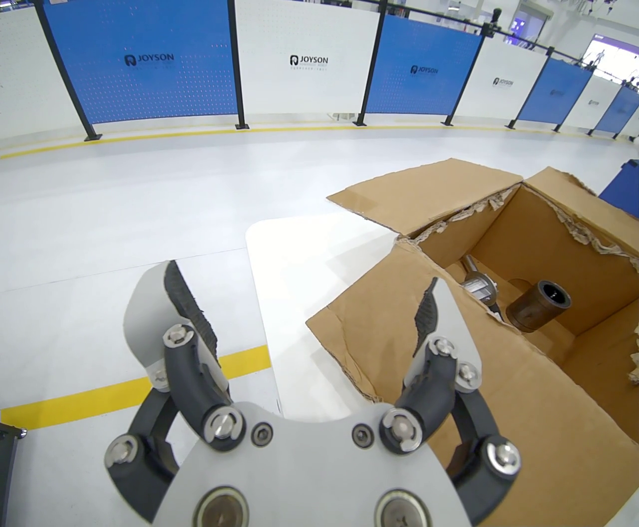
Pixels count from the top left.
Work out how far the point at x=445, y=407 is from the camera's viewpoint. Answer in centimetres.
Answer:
6.7 centimetres.
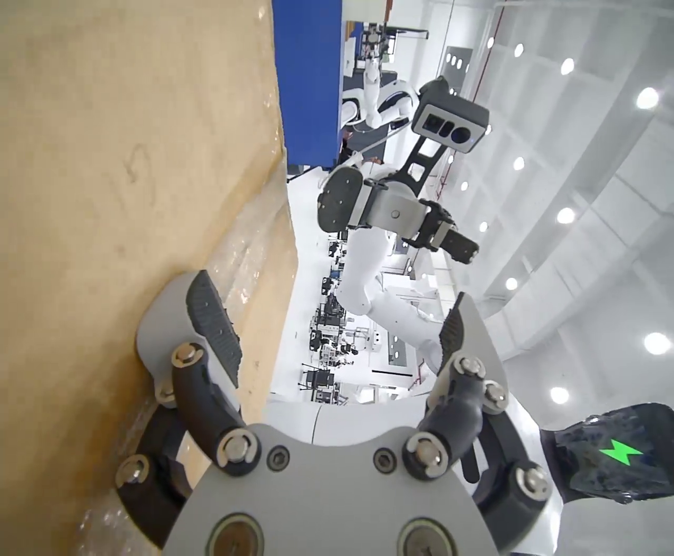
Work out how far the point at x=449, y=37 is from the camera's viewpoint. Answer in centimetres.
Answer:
545.2 centimetres.
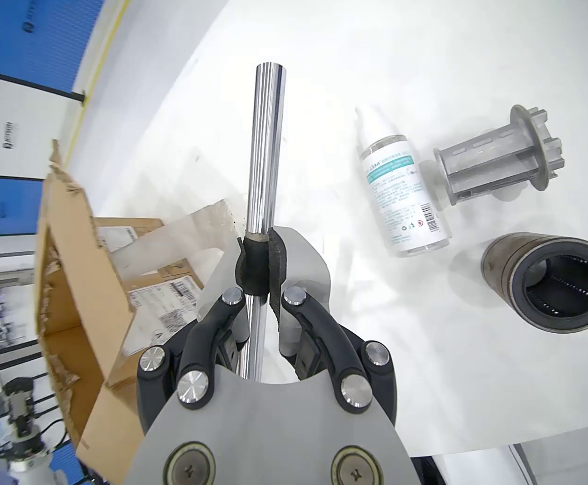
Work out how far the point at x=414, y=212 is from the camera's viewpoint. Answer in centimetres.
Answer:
16.8 centimetres.
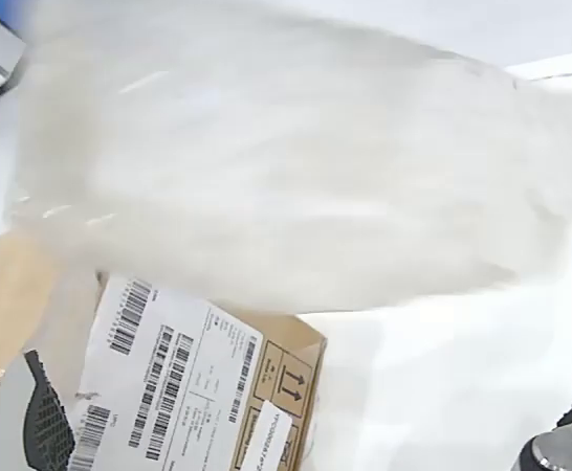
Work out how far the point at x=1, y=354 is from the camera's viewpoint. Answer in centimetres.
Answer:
23.5 centimetres.
